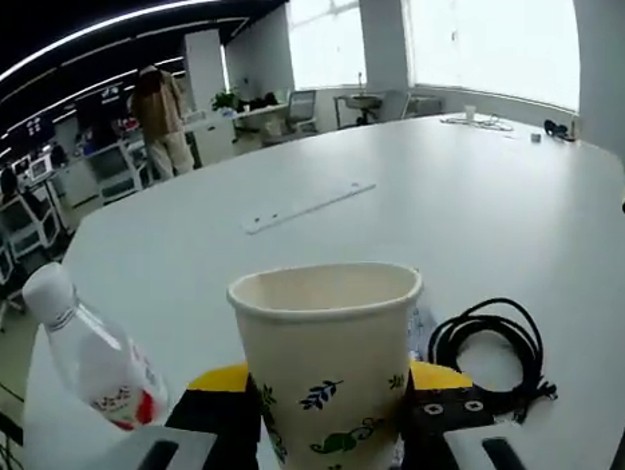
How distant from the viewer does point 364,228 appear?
434mm

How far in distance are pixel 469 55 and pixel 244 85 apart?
5.28 m

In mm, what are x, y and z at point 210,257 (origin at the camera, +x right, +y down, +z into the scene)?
(-157, 34, 415)

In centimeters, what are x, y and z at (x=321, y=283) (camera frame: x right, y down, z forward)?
(0.4, 1.8, 10.7)

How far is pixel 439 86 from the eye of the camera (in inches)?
89.77

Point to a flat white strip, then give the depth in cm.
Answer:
[309,206], 52.3 cm

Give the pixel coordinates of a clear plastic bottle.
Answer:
(95,358)

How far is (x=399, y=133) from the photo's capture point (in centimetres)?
105.8

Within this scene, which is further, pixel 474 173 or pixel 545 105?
pixel 545 105

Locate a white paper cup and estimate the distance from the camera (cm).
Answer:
(323, 351), 6.5 cm

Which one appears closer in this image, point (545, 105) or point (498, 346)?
point (498, 346)

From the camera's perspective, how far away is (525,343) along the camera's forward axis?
18.6 centimetres

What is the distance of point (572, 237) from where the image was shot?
0.32 m

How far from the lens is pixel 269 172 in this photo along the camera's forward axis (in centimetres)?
75.6

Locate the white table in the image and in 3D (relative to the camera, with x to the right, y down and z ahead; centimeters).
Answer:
(430, 190), at (23.6, -9.0, 52.9)

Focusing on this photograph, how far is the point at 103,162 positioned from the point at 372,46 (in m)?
3.01

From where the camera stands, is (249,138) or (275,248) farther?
(249,138)

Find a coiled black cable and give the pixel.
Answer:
[490, 344]

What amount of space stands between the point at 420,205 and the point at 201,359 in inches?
16.63

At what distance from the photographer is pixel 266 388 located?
0.08m

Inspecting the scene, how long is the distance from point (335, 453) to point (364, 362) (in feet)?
0.13

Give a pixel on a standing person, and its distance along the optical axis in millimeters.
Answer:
(162, 117), 2052 millimeters

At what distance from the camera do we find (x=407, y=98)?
54.92 inches
